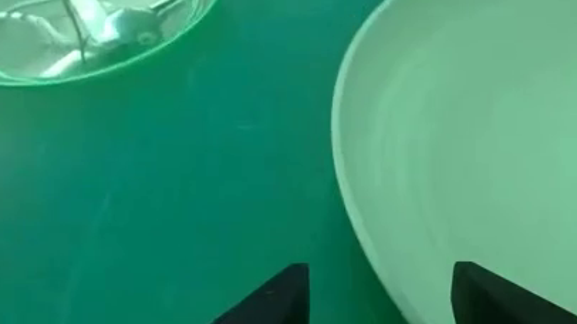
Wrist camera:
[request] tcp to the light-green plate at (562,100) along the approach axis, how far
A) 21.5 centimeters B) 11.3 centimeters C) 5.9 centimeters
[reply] B
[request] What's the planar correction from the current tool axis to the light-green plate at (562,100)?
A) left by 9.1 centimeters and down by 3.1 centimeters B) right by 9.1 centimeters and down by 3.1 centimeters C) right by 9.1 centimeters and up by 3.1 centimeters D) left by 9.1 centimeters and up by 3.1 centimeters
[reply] C
